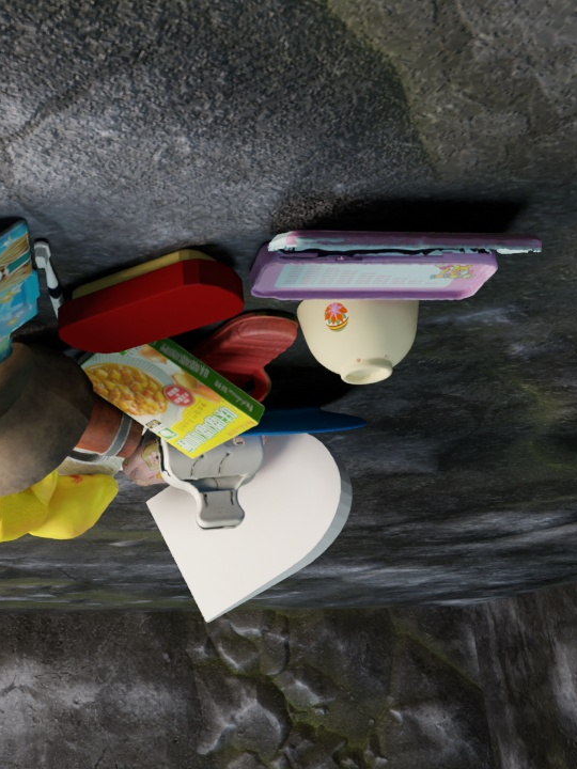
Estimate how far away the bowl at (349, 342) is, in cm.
94.6
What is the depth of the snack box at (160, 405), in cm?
101.1
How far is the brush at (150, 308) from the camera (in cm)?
86.9
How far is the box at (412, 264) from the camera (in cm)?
82.6
